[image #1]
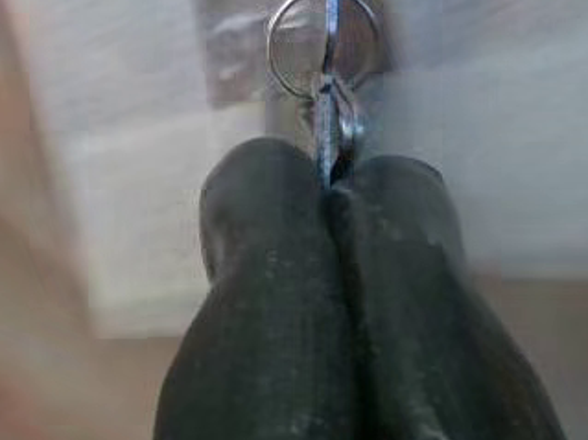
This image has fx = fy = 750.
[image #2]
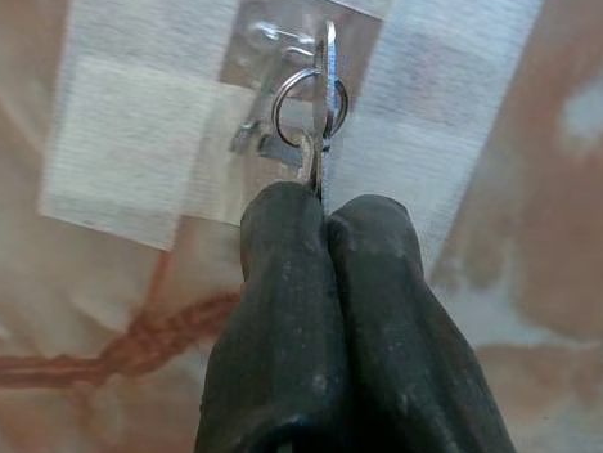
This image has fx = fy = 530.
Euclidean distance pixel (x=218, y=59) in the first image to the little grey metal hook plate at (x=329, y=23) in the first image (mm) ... 21
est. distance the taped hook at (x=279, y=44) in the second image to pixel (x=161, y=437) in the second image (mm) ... 121
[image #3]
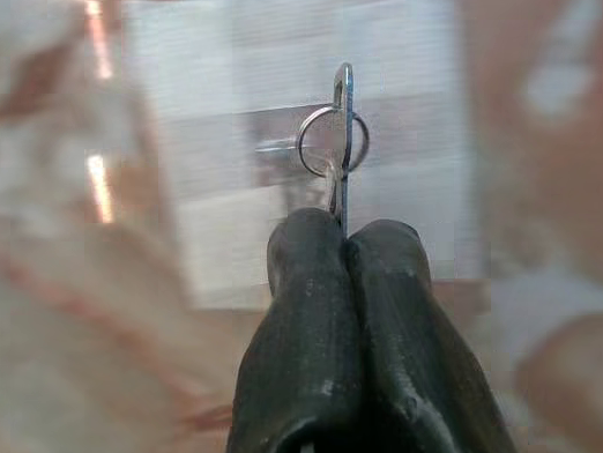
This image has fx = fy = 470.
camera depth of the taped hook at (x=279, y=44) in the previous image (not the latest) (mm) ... 112
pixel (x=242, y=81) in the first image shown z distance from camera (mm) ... 125
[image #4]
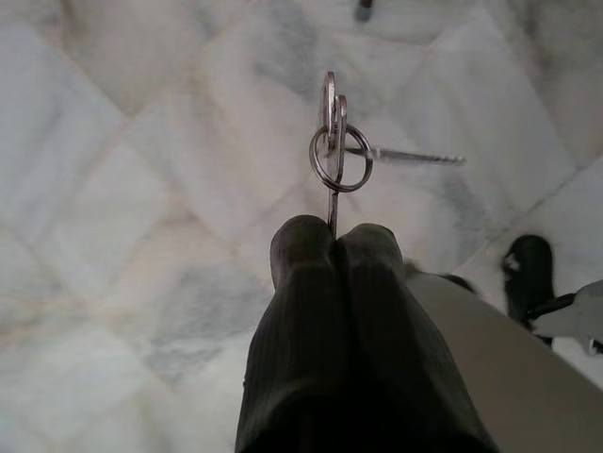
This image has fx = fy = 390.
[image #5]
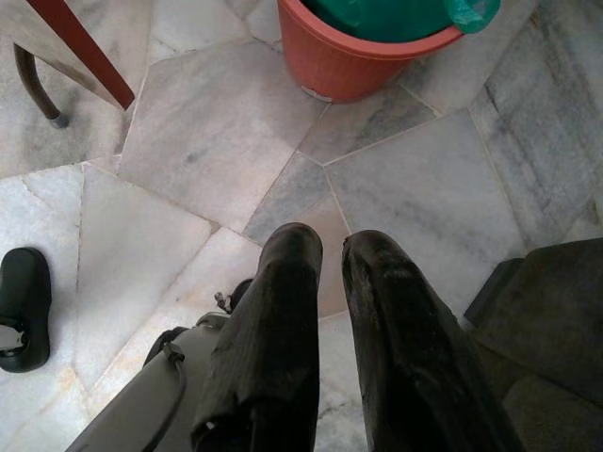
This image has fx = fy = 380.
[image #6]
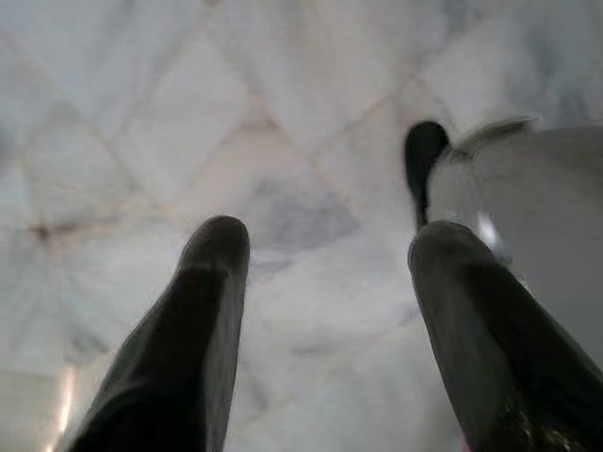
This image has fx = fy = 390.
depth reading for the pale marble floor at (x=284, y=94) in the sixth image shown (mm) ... 570
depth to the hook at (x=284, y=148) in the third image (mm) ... 146
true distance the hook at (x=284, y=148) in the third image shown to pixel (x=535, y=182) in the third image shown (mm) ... 74
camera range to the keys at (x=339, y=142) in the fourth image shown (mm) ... 97
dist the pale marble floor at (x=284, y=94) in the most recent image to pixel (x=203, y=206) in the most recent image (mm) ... 218
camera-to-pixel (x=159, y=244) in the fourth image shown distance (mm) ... 636
